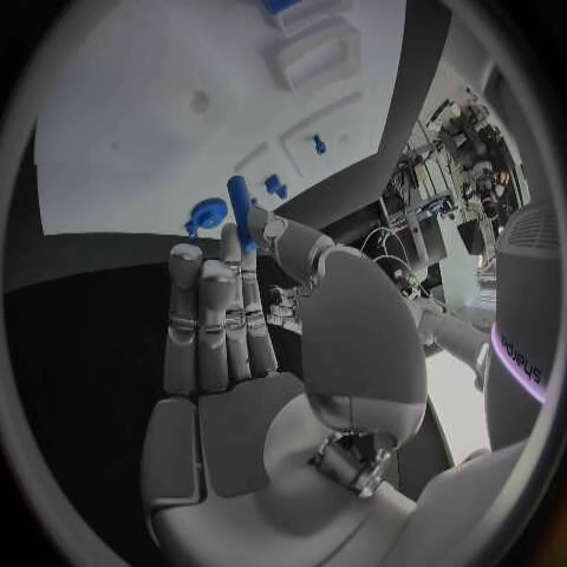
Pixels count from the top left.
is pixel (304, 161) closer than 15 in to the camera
yes
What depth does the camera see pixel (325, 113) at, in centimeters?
It's roughly 14 cm from the lens.
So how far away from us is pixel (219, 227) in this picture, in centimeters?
31 cm, roughly.
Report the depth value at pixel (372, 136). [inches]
About 8 in from the camera.
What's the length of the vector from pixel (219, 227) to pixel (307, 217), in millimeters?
Around 304 mm.
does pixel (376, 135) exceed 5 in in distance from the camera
yes
